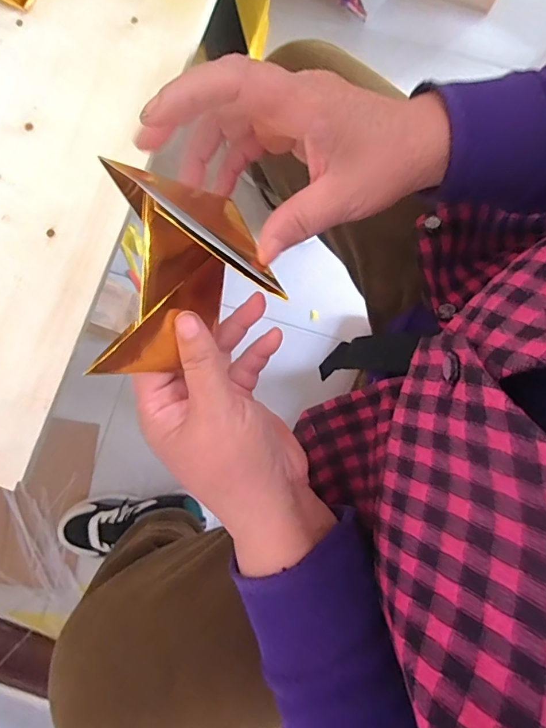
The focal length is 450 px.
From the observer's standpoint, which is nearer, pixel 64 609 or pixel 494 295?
pixel 494 295

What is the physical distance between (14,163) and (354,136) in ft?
1.12

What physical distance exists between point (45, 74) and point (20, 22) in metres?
0.06

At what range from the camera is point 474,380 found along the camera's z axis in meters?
0.19

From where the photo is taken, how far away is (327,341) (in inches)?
31.74

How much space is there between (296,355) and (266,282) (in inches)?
23.65

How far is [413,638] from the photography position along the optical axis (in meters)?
0.20

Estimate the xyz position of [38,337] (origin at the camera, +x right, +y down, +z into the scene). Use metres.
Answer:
(-0.200, -0.024, 0.379)

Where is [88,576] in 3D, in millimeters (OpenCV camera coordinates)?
(-297, 336, 746)

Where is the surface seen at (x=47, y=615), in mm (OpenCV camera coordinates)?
(-362, 400, 752)

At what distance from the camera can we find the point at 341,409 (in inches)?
13.54

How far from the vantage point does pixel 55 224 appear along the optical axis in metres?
0.39

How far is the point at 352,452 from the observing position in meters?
0.35

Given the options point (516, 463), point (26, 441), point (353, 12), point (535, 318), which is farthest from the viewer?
point (353, 12)

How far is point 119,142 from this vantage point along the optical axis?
0.39 meters

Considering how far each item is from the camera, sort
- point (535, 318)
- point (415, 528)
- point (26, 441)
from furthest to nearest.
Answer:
point (26, 441) > point (415, 528) > point (535, 318)

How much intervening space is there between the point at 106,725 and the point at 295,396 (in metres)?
0.53

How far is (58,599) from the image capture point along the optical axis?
29.57 inches

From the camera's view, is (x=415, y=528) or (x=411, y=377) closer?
(x=415, y=528)

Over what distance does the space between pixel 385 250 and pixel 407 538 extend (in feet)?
0.86

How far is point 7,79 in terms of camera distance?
1.301 feet

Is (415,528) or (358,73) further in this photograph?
(358,73)

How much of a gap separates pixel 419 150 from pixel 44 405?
13.19 inches
